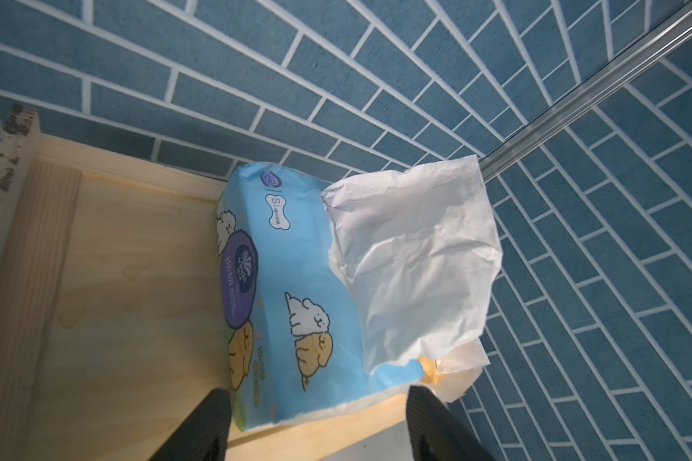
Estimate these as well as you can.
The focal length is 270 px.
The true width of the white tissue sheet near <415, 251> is 93 mm.
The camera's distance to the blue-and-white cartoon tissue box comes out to 119 mm.
